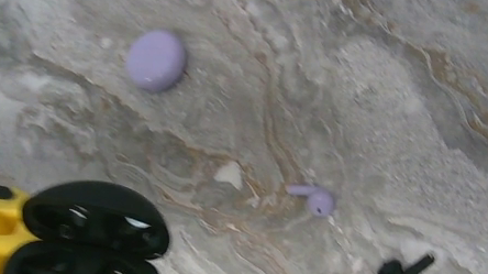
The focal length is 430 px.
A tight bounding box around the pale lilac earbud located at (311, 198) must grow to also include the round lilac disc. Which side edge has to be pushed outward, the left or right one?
left
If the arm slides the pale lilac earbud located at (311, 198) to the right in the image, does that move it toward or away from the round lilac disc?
away from
